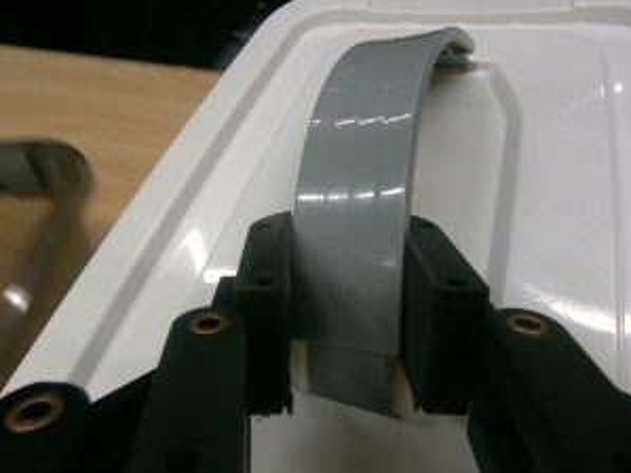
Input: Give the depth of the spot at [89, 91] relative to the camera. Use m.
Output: Its depth is about 0.476 m.
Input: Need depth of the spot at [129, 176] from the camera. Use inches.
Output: 14.9 in from the camera.
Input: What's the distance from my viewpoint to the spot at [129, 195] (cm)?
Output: It's 36.2 cm away.
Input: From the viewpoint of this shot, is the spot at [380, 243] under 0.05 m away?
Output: no
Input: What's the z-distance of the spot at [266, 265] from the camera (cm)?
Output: Depth: 8.1 cm.
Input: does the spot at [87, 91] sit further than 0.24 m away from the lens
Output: yes
